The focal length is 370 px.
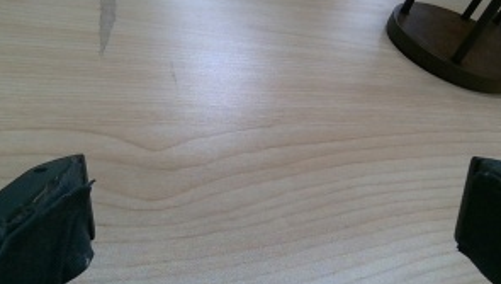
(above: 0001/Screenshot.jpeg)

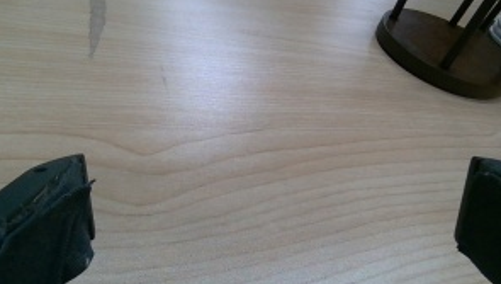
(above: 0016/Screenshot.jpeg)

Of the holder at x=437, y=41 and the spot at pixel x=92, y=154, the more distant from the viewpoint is the holder at x=437, y=41.
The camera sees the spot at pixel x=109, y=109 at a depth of 16.4 cm.
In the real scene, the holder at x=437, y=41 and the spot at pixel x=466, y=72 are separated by 3.9 cm, point to point.
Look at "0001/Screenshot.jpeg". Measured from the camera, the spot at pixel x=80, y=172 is 8.0 cm away.
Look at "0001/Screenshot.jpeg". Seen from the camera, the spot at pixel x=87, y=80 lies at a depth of 17.2 cm.
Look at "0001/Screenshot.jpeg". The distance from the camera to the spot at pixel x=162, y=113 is 17.0 cm.
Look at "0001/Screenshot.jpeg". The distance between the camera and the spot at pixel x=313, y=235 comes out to 14.3 cm.
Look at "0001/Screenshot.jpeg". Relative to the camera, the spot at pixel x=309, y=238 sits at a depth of 14.1 cm.
